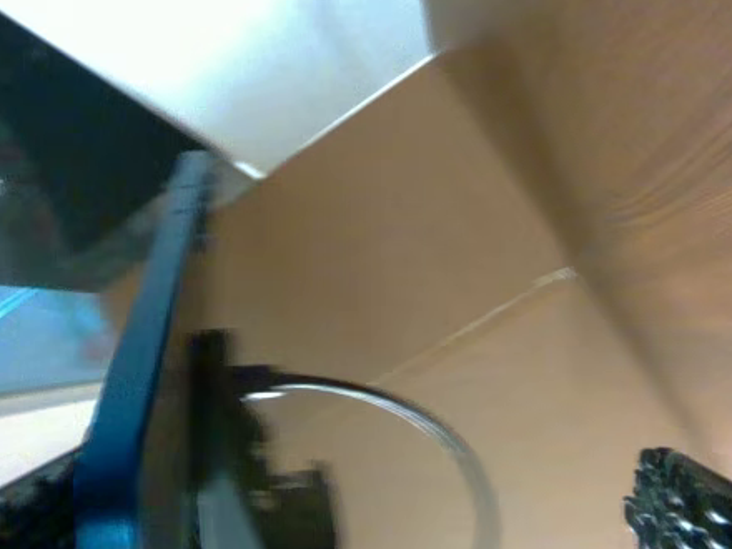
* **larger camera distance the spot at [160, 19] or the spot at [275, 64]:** The spot at [275, 64]
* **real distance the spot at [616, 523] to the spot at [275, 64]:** 80.5 centimetres
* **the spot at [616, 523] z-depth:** 76.6 centimetres
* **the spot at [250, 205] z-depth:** 94.5 centimetres
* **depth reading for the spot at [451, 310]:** 84.5 centimetres
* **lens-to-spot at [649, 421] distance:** 76.5 centimetres
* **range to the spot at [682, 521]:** 7.9 centimetres
